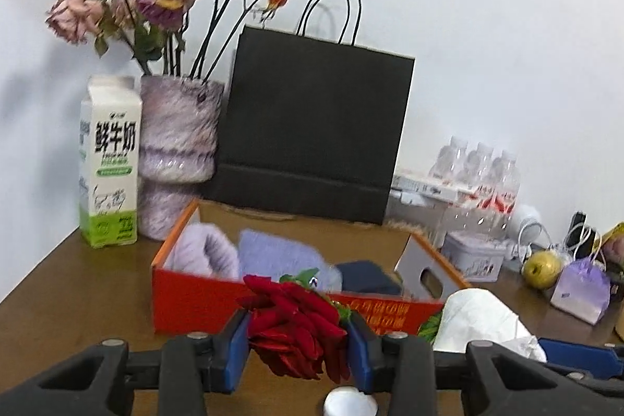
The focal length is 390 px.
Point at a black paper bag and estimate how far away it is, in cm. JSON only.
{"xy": [316, 141], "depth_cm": 54.0}
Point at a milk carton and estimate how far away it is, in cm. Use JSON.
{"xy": [108, 167], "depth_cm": 46.7}
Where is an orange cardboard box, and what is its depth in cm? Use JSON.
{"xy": [196, 297], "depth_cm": 33.2}
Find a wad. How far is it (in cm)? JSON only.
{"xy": [478, 323], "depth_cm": 20.3}
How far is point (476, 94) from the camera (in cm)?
65.3
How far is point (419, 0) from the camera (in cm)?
58.7
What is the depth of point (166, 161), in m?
0.506
